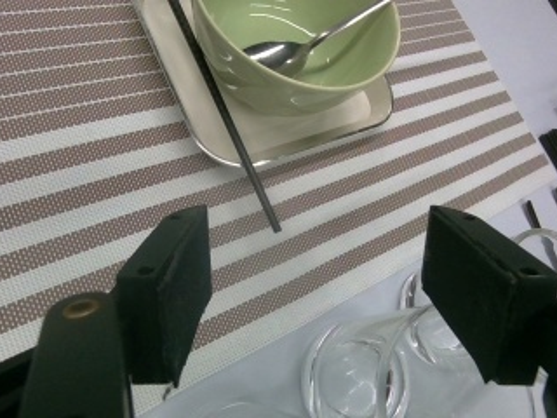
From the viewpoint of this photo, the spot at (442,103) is 0.318 metres away.
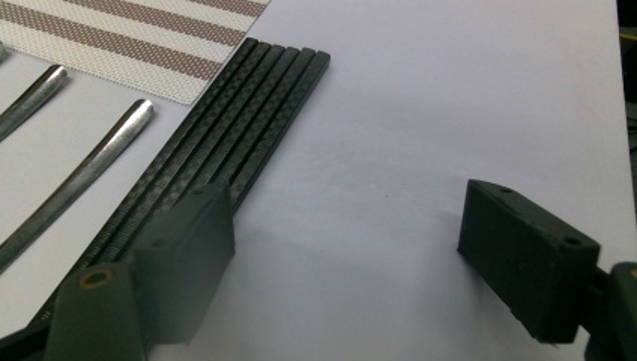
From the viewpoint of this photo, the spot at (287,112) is 0.126 metres away.
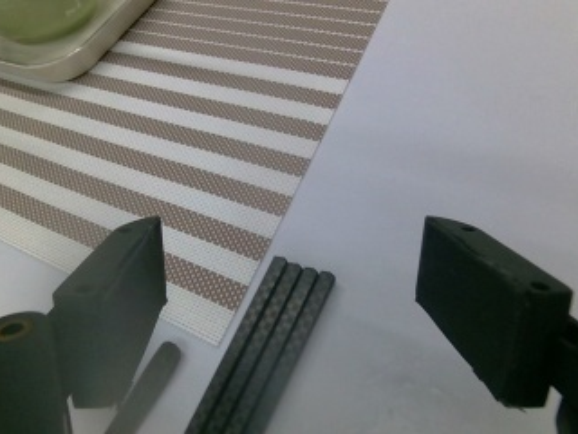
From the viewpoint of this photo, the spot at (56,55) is 0.249 metres away.
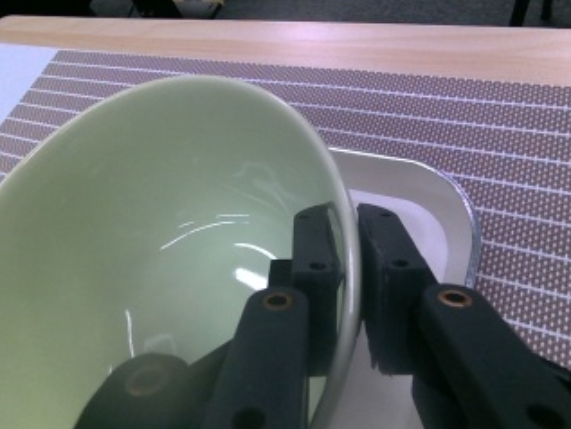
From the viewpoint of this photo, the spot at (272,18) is 1.339 metres away.
